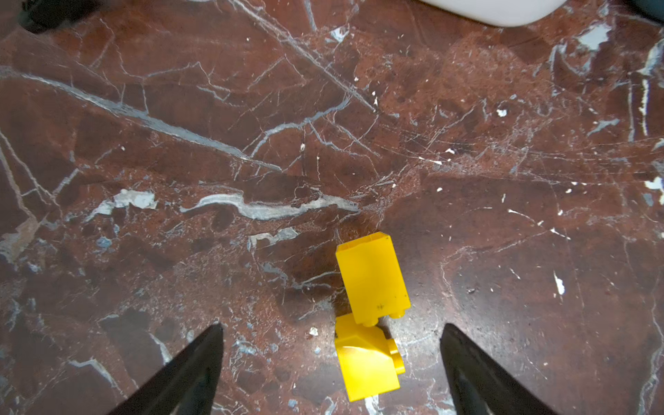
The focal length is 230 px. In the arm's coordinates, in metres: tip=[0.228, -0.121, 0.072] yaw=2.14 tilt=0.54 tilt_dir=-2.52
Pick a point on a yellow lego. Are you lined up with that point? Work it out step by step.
Yellow lego: at (367, 261)
Spot straight below the gripper: (331, 293)
Offset right in the picture: about 0.021 m
Offset up in the picture: about 0.025 m
Picture right, in the arm's axes = (cos(yaw), sin(yaw)) = (cos(2.14), sin(2.14)) = (-0.539, 0.842)
Picture up, in the arm's axes = (-sin(yaw), cos(yaw)) = (-0.842, -0.539)
Move = offset right * picture right + offset up * picture up = 0.021 * (-0.539, 0.842) + 0.025 * (-0.842, -0.539) = (-0.032, 0.004) m
Target = tip + move = (0.228, -0.121) + (-0.032, 0.004) = (0.196, -0.117) m
Distance to move = sqrt((-0.032)^2 + 0.004^2) = 0.032 m
Lined up (within 0.02 m)? 0.032 >= 0.02, so no
